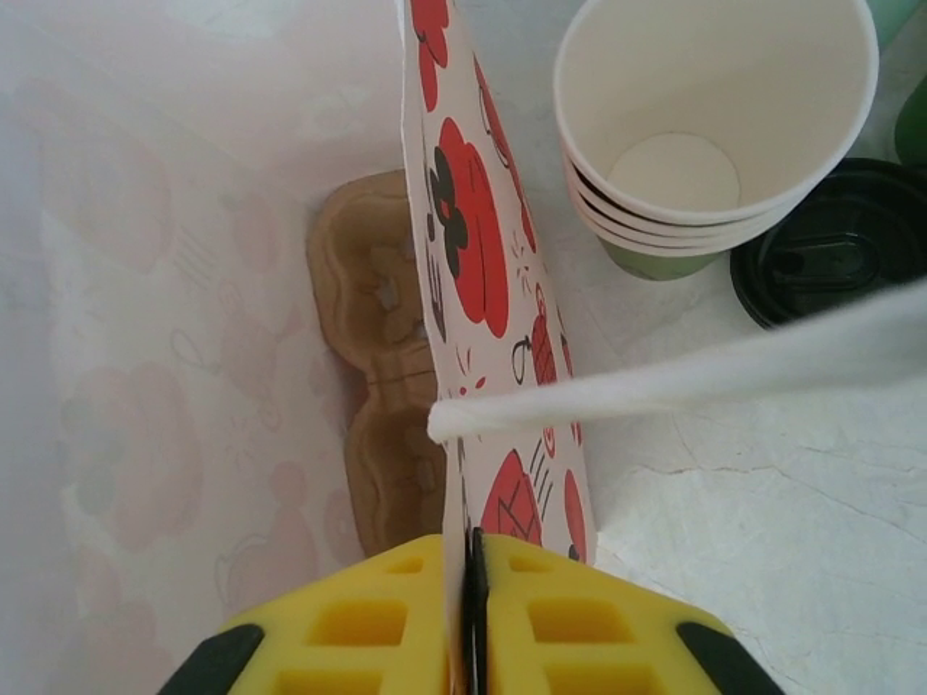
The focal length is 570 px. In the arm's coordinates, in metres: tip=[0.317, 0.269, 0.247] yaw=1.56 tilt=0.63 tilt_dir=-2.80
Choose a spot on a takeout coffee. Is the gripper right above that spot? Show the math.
Takeout coffee: pixel (832, 239)
Going straight down, the gripper lands at: (566, 465)
Offset right in the picture ≈ 0.132 m
Offset up in the picture ≈ 0.109 m
Picture right, in the arm's axes = (cos(yaw), sin(yaw)) = (cos(1.56), sin(1.56)) = (0.011, 1.000)
Picture up, in the arm's axes = (-sin(yaw), cos(yaw)) = (-1.000, 0.011)
Move = offset right * picture right + offset up * picture up = 0.132 * (0.011, 1.000) + 0.109 * (-1.000, 0.011) = (-0.108, 0.133) m
New position = tip + move = (0.317, 0.269) + (-0.108, 0.133) = (0.209, 0.402) m
Distance to move = sqrt((-0.108)^2 + 0.133^2) = 0.171 m
Lined up (within 0.02 m)? 0.171 >= 0.02, so no
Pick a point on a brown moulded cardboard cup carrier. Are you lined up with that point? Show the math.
Brown moulded cardboard cup carrier: pixel (380, 333)
Going straight down, the gripper lands at: (566, 465)
Offset right in the picture ≈ -0.097 m
Offset up in the picture ≈ 0.074 m
Picture right, in the arm's axes = (cos(yaw), sin(yaw)) = (cos(1.56), sin(1.56)) = (0.011, 1.000)
Picture up, in the arm's axes = (-sin(yaw), cos(yaw)) = (-1.000, 0.011)
Move = offset right * picture right + offset up * picture up = -0.097 * (0.011, 1.000) + 0.074 * (-1.000, 0.011) = (-0.075, -0.096) m
New position = tip + move = (0.317, 0.269) + (-0.075, -0.096) = (0.242, 0.173) m
Distance to move = sqrt((-0.075)^2 + (-0.096)^2) = 0.122 m
Lined up (within 0.02 m)? 0.122 >= 0.02, so no
